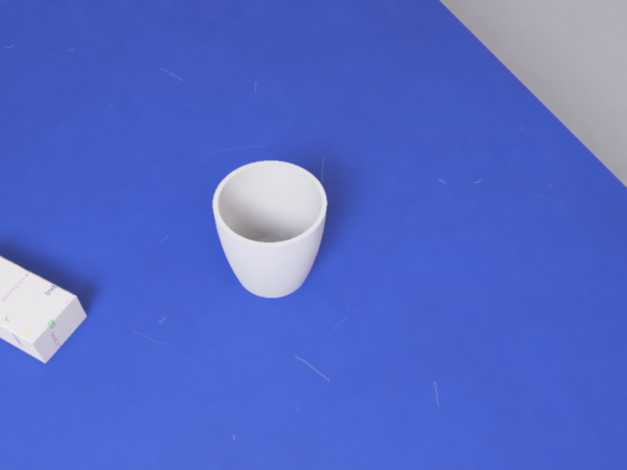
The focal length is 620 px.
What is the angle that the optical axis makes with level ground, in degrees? 52
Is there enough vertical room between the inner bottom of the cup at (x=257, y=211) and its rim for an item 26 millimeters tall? yep
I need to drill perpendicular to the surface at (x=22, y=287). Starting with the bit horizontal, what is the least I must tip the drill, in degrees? 90
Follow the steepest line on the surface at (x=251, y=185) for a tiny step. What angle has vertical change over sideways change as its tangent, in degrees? 87
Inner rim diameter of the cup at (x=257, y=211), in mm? 43
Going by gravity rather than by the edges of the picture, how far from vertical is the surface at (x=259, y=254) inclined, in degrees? 2
